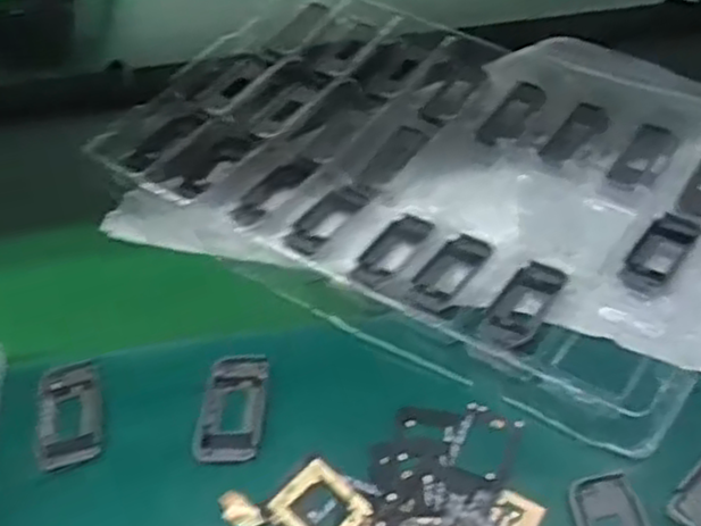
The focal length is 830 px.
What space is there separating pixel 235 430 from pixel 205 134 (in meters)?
0.29

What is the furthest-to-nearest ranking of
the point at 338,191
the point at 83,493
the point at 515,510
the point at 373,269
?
the point at 338,191, the point at 373,269, the point at 83,493, the point at 515,510

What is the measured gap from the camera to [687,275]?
55.3 cm

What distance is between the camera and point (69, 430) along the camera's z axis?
0.57m

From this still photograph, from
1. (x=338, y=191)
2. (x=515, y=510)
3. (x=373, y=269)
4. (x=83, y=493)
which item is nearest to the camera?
(x=515, y=510)

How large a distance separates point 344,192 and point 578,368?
0.806 ft

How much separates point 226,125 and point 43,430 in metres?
0.29

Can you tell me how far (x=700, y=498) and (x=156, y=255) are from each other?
1.444 ft

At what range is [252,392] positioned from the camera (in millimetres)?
556

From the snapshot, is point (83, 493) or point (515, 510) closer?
point (515, 510)

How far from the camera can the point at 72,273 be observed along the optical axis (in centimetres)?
67.3

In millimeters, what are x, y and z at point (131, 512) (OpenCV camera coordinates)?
(-130, 150, 517)

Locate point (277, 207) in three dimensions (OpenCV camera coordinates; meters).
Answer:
(-0.056, -0.044, 0.665)

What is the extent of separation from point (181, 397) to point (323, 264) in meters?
0.14

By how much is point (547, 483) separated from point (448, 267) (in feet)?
0.56

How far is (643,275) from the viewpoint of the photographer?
1.835ft

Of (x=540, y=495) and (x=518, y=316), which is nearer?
(x=540, y=495)

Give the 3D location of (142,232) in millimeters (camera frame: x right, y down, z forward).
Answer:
(-163, -24, 682)

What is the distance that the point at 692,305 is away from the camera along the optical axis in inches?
21.15

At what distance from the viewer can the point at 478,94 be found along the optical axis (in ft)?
2.36

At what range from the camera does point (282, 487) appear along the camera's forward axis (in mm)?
512

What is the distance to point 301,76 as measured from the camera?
0.79m

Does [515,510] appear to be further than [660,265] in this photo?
No
